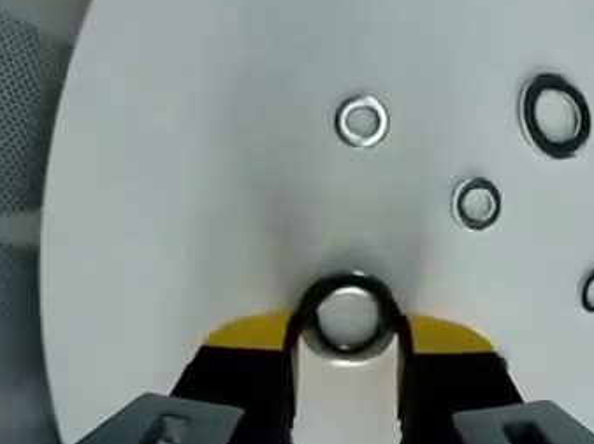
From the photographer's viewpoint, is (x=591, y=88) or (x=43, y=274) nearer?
(x=591, y=88)

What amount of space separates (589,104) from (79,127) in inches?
8.73

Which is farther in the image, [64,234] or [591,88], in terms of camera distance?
[64,234]

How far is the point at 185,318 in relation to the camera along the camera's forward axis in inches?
5.41

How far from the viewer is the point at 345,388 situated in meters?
0.130

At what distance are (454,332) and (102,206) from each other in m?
0.137

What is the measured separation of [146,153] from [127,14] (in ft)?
0.225

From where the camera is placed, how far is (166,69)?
0.137m

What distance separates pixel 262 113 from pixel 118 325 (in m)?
0.107

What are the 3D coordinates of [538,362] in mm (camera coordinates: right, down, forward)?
(93, 62, 120)

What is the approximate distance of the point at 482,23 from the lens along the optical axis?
0.393 ft

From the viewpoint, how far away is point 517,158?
12.0 cm

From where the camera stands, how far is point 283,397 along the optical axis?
0.238ft

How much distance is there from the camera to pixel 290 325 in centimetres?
10.3

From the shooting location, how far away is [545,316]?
12.0cm

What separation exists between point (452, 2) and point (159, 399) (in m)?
0.162

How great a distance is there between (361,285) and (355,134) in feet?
0.173

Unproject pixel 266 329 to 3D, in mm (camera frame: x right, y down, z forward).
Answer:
(-9, 29, 98)

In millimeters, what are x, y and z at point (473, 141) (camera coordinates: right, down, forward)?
(64, -28, 122)

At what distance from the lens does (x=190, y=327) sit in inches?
5.40
